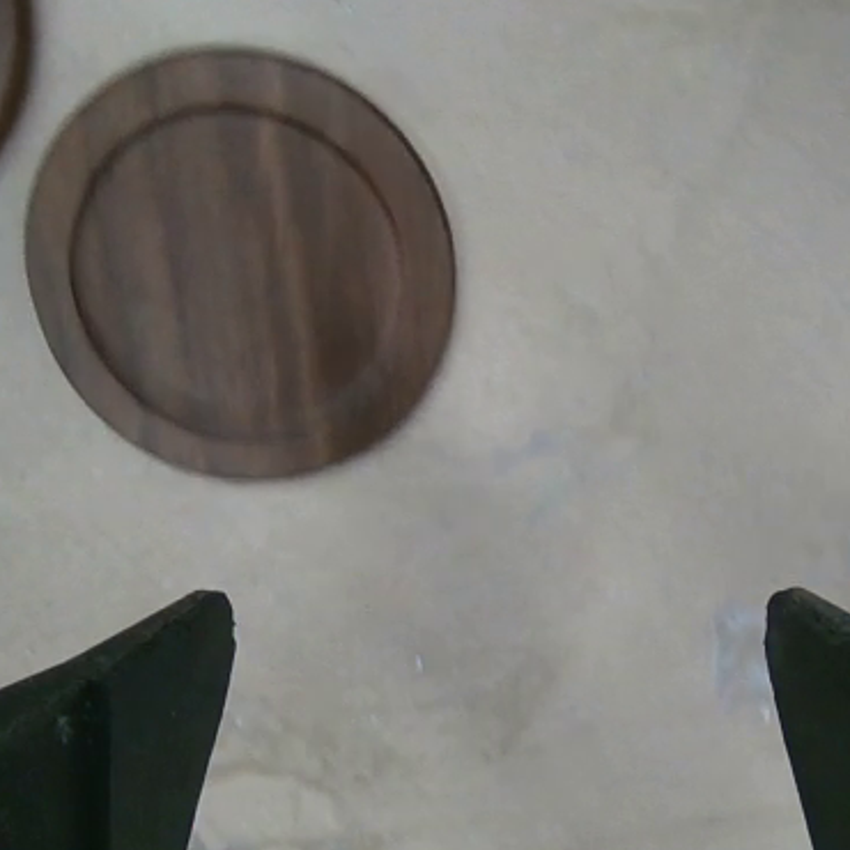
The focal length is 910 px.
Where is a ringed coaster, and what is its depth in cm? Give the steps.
Position in the image: (242, 246)
Edges: (28, 264), (453, 264)
Size in the image = 453 − 28 = 425 px
Real size ≈ 8.9 cm
Distance = focal length × real size / size in the image = 910 × 8.9 / 425 = 19.1 cm
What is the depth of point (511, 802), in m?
0.248
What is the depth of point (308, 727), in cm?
23.6
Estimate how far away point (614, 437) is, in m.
0.216
